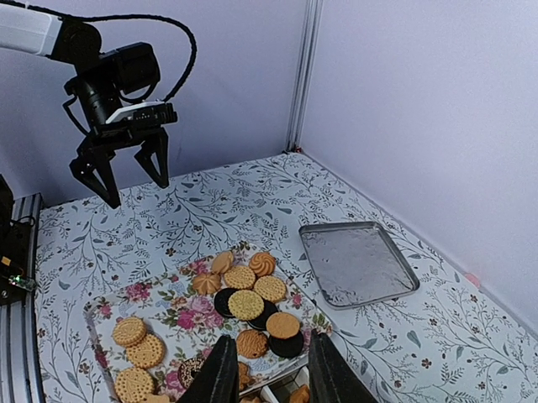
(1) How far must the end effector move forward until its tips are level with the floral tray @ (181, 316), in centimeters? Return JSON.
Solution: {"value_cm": 19.2}
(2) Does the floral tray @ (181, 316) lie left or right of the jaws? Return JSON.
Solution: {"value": "left"}
